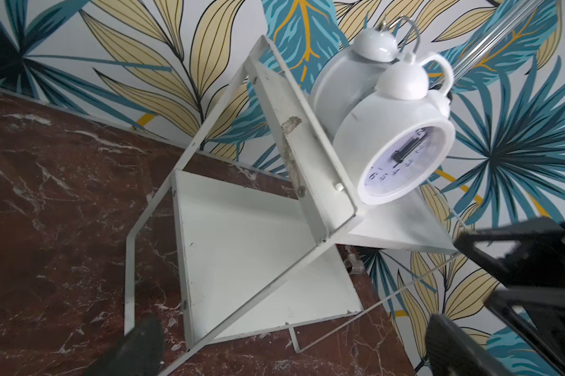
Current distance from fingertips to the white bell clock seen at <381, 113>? approximately 15.0 cm
